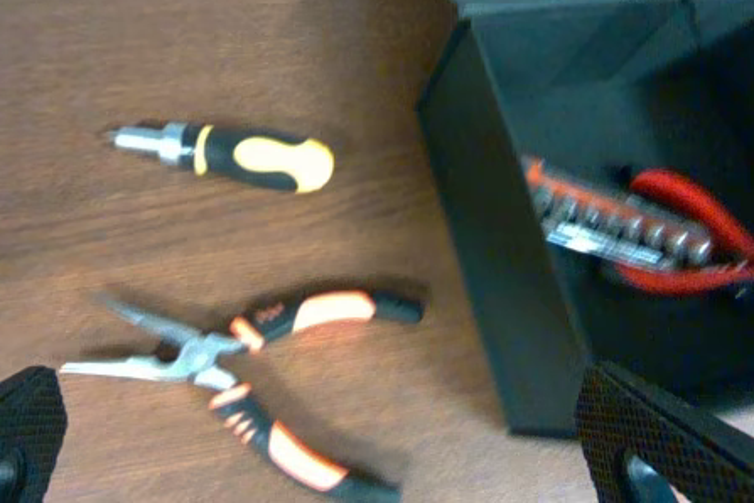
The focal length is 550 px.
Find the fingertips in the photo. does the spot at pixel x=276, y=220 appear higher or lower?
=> higher
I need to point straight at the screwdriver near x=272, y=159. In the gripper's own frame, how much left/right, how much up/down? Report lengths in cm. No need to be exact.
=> 2 centimetres left; 3 centimetres down
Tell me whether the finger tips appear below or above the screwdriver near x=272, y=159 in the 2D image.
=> below
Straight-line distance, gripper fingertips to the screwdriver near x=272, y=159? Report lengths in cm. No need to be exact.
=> 18 centimetres
